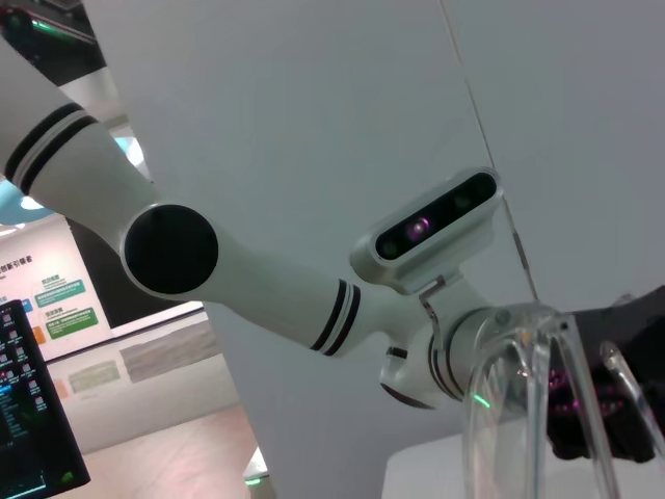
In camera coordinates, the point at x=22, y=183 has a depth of 40.5 centimeters.
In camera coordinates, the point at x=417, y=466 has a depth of 69.0 centimeters.
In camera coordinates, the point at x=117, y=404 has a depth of 475.7 centimeters.
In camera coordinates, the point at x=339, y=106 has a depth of 70.8 centimeters.
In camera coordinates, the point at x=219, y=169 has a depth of 74.1 centimeters.
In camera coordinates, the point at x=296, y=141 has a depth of 72.2 centimeters.
